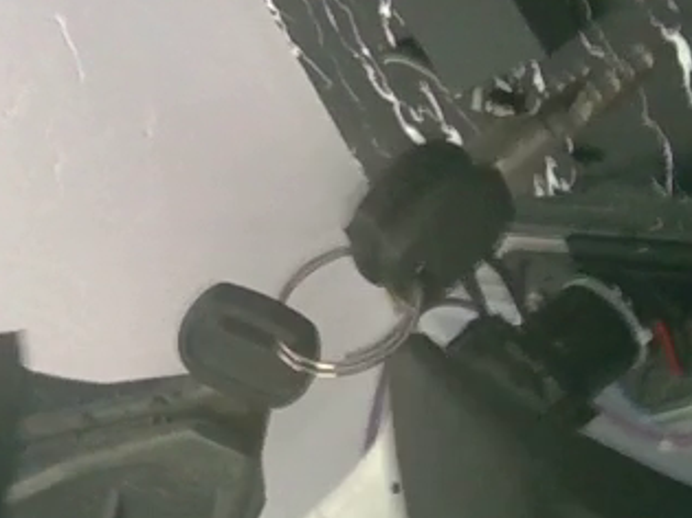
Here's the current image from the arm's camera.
What's the camera's distance to the spot at pixel (242, 332)? Report lengths in inches. Digits only. Answer: 5.8
At what distance from the camera does the spot at pixel (34, 516) appear? Report lengths in inches. Digits only. Answer: 7.8
Is the distance from the camera to the spot at pixel (343, 464) smaller than the distance from the camera to the spot at pixel (420, 104)? Answer yes or no. Answer: No
Distance of the spot at pixel (9, 198) from camera < 60 inches? Answer yes or no. Answer: Yes
So how far away from us is the spot at pixel (93, 150) in this picture? Report lengths in inches. Digits only. Answer: 30.4
How far does the camera sit from the spot at pixel (91, 183)? Report lengths in inches. Digits only. Answer: 30.5
Distance from the spot at pixel (9, 198) to the spot at pixel (34, 516)? Report lengths in inches. Digits only. Answer: 23.3
